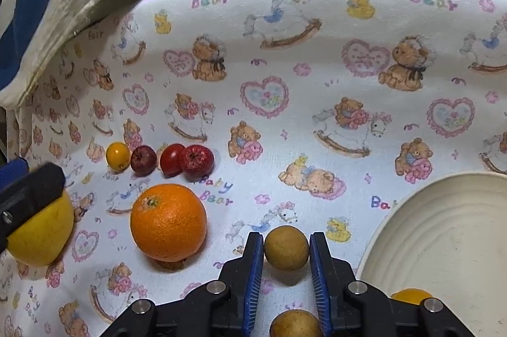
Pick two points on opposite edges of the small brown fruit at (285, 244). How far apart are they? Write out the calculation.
Actual size ≈ 2.5 cm
Edges: (283, 225), (289, 272)
Apparent size = √((289 - 283)² + (272 - 225)²) = 47 px
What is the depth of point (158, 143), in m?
0.222
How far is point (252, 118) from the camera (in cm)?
18.8
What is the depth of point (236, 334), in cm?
6.5
